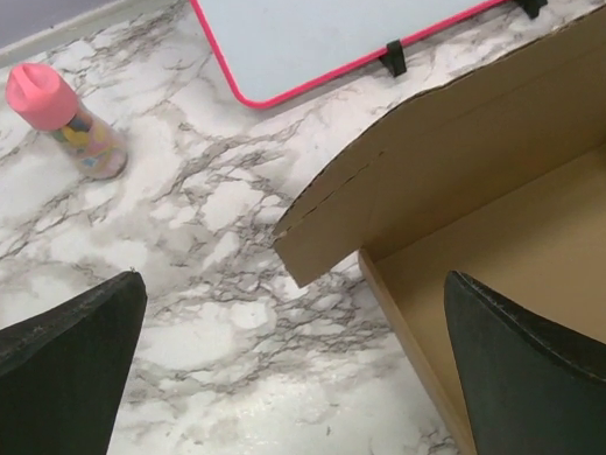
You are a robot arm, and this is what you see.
The surface at (538, 264) is how far from the camera?
(1) 689 mm (2) 1161 mm (3) 409 mm
3
farther from camera: the surface at (288, 396) or the surface at (0, 85)?
(1) the surface at (288, 396) (2) the surface at (0, 85)
2
The surface at (538, 264) and the surface at (0, 85): distance?
(1) 557 mm (2) 1074 mm (3) 150 mm (4) 289 mm
1
What's the camera depth reading for the surface at (427, 0)?
(1) 212 mm (2) 966 mm (3) 2063 mm (4) 453 mm
4
what is distance of the surface at (316, 372) to the camera
(1) 405 mm (2) 603 mm
1
What depth would a depth sensor at the camera report for the surface at (188, 352)?
(1) 422 mm (2) 197 mm
1
Report the point-to-point distance between the surface at (188, 352) and the surface at (288, 396).
(1) 53 mm (2) 271 mm (3) 157 mm (4) 91 mm
4
Q: distance between the surface at (387, 274) and the surface at (316, 372)?
(1) 98 mm (2) 169 mm
1
